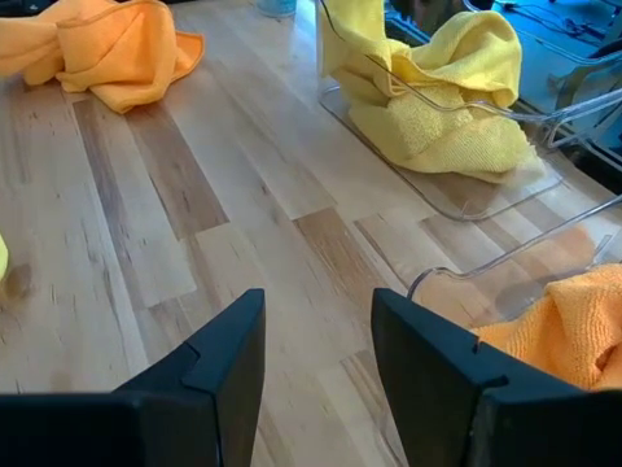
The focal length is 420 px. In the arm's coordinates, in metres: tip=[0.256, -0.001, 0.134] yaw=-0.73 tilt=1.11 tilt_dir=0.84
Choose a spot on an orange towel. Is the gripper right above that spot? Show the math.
Orange towel: pixel (601, 335)
Going straight down, the gripper lands: below the picture
Gap right in the picture ~ 0.145 m
Gap up in the picture ~ 0.043 m
Picture right, in the arm's axes = (cos(yaw), sin(yaw)) = (cos(-0.73), sin(-0.73)) = (0.745, -0.667)
Picture up, in the arm's axes = (-sin(yaw), cos(yaw)) = (0.667, 0.745)
Move = gap right * picture right + gap up * picture up = 0.145 * (0.745, -0.667) + 0.043 * (0.667, 0.745) = (0.137, -0.065) m
Goal = tip + move = (0.256, -0.001) + (0.137, -0.065) = (0.393, -0.066) m
Distance to move = sqrt(0.137**2 + (-0.065)**2) = 0.152 m
Lined up (within 0.02 m)? 0.152 >= 0.02, so no
